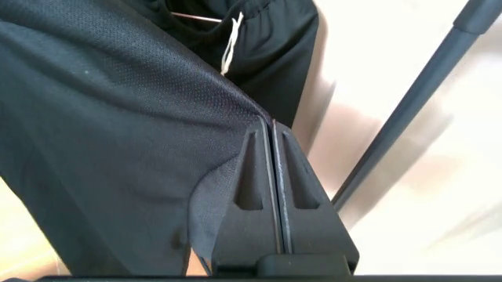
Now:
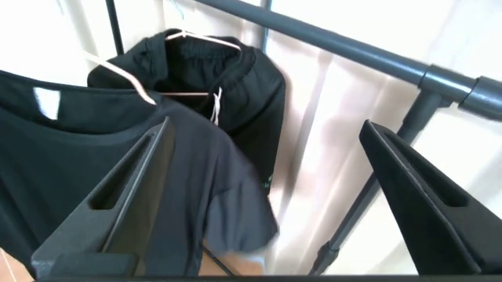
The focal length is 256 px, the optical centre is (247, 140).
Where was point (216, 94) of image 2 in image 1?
[234, 19]
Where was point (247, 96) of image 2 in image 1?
[270, 27]
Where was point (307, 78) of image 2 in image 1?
[348, 20]
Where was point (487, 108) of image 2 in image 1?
out of view
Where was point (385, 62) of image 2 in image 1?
out of view
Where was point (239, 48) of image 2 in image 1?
out of view
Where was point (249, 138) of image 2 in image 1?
[268, 82]
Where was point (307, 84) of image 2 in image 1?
[346, 28]
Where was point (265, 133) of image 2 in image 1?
[286, 79]
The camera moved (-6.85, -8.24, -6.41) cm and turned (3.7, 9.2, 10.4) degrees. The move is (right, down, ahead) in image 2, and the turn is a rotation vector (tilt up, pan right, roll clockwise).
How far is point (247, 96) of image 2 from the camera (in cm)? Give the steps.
Match in image 1: (270, 27)
Lens distortion: small
Without the rotation = (270, 27) rotated by (-3.7, -9.2, -10.4) degrees = (210, 47)
Shift in y = 47 - 96 = -49 px
Pixels from centre = 47 - 140 = -93 px
Depth = (focal length * move down - pixels from centre * move ahead) / shift = (256 * (-8.24) - (-93) * (-6.41)) / (-49) = (-2109.44 - 596.13) / (-49) = -2705.57 / (-49) = 55.2 cm
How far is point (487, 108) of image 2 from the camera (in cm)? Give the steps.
Match in image 1: out of view, so can't triangulate
Depth by eye: about 30.0 cm
